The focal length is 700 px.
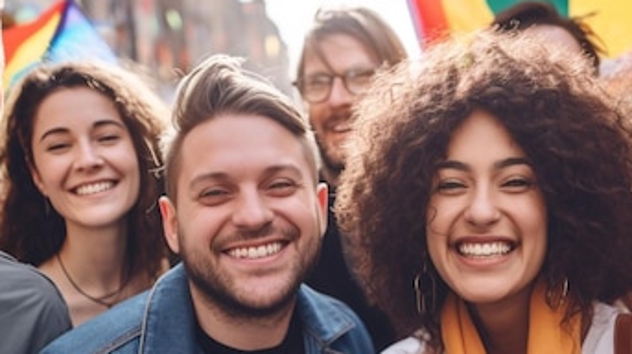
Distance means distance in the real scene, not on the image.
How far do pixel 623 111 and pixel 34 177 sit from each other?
2.78 metres

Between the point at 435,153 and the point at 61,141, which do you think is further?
the point at 61,141

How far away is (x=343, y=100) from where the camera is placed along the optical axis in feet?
12.2

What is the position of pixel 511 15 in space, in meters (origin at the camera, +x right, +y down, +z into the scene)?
(0.99, -0.81, 3.54)

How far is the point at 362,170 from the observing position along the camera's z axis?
8.80ft

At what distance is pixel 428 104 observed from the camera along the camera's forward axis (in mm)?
2398

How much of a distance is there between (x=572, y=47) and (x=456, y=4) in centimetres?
72

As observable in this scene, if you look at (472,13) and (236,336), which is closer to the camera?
(236,336)

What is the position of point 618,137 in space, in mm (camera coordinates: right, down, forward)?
(1067, -140, 2424)

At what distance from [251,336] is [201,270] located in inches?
11.6

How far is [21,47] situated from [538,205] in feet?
16.0

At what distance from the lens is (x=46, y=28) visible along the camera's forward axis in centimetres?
581

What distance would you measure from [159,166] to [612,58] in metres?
2.43

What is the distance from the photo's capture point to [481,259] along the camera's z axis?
2187 mm

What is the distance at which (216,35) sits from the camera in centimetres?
6916

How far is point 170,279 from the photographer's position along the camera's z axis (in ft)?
8.52

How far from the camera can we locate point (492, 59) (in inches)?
95.1

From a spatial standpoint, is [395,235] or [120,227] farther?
[120,227]

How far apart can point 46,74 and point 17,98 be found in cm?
21

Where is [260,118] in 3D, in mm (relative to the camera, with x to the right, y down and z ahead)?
(-195, -207, 2557)

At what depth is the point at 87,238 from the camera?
347cm
